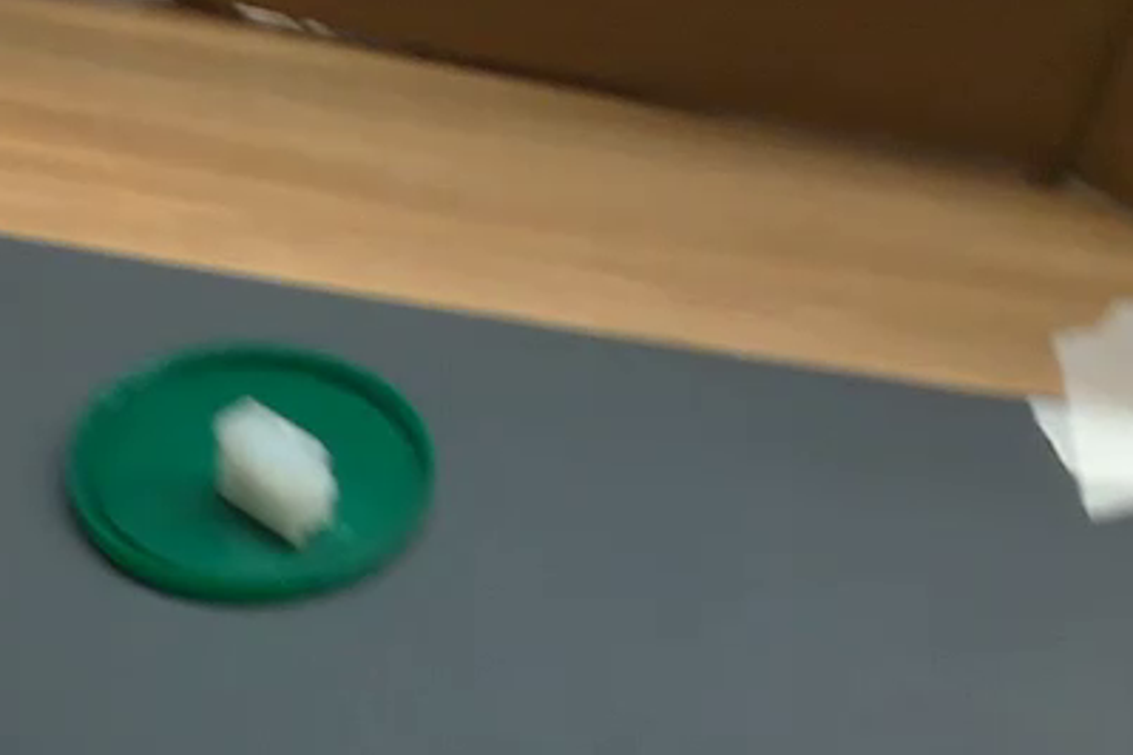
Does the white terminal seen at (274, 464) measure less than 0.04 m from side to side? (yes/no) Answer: Yes.
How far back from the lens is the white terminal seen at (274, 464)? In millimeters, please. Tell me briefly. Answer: The white terminal seen at (274, 464) appears at a camera distance of 391 mm.
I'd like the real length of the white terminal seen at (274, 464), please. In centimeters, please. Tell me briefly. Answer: The overall length of the white terminal seen at (274, 464) works out to 3.4 cm.
